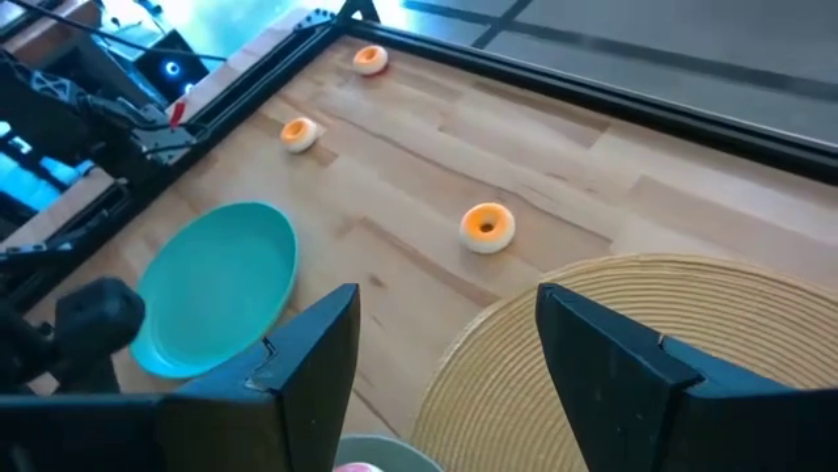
If the camera's axes are x right, y down, z forward, what are the coordinates of the woven disc relative to the camera, in millimeters?
=> (228, 54, 298)
